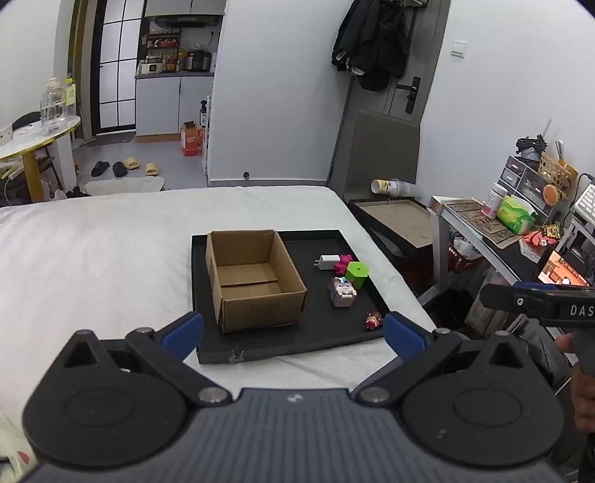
> Range to the spot at pixel (68, 328)? Give it in inches. Roughly is fine.
16 in
> How far from the camera would you say the spot at pixel (456, 398) is? Give it in inches. Roughly is fine.
2 in
> Is it the case that the spot at pixel (181, 220) is closer to the camera than the spot at pixel (392, 146)? True or false?
true
> The spot at pixel (508, 259) is how far from the camera? Give it in inches. Roughly is fine.
18 in
> From this vantage point, how far off is the spot at pixel (336, 270)? Give it in inches. Roughly is fine.
27 in
> Straight-line distance, the spot at pixel (336, 270) to the spot at pixel (508, 259)? Give it in inches. Roughly is fine.
16 in
